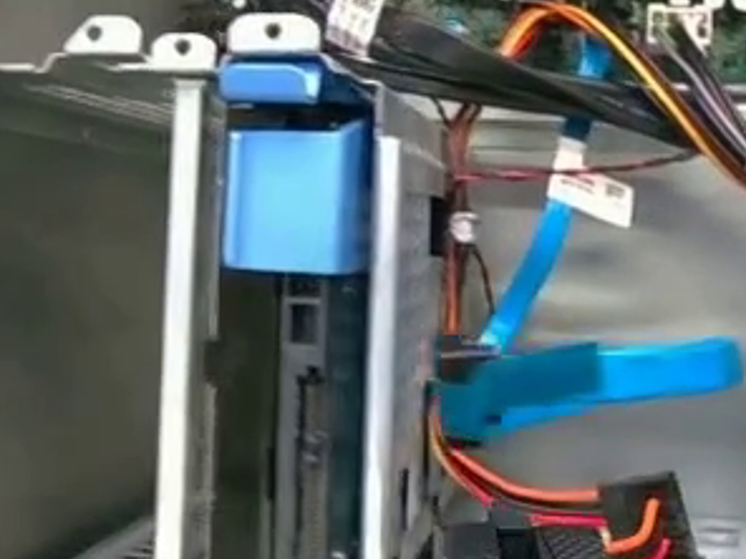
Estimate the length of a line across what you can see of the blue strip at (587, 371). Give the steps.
Actual size ~ 1.3 cm
Opposite edges: (582, 344), (595, 405)
Apparent size = sqrt((595 - 582)**2 + (405 - 344)**2) = 62 px
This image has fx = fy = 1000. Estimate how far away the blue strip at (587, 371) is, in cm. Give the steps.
Distance from the camera = focal length * actual size / apparent size = 1000 * 1.3 / 62 = 21.0 cm
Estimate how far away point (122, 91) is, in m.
0.223
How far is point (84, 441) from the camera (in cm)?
27.2
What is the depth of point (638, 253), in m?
0.333
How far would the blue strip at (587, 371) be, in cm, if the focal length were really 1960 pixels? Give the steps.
Distance from the camera = focal length * actual size / apparent size = 1960 * 1.3 / 62 = 41.1 cm
